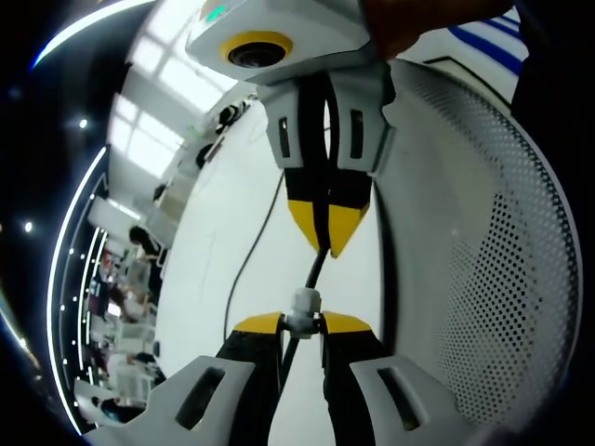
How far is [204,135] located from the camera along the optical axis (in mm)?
1567

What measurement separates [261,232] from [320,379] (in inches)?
14.25

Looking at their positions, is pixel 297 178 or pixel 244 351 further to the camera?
pixel 297 178

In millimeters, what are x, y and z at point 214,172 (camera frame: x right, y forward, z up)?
(-496, 1025, 299)

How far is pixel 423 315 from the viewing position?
8.10 inches

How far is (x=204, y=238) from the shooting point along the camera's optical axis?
28.67 inches

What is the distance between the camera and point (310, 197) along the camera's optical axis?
4.97 inches

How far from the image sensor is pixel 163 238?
133.4cm

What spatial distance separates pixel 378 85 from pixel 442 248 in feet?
0.81

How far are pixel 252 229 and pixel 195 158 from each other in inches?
51.22

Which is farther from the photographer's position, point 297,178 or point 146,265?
point 146,265

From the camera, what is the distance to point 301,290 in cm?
11.8

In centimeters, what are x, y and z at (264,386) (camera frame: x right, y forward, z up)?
(-1.3, 5.1, -5.7)

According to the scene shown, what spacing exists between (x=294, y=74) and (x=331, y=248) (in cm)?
11.2

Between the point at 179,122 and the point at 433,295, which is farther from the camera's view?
the point at 179,122

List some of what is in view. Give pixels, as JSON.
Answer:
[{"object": "black cable", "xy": [317, 268]}, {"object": "white cable gland", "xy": [303, 310]}]

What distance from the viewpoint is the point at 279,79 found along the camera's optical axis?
92 mm

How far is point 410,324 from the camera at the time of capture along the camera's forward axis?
213mm
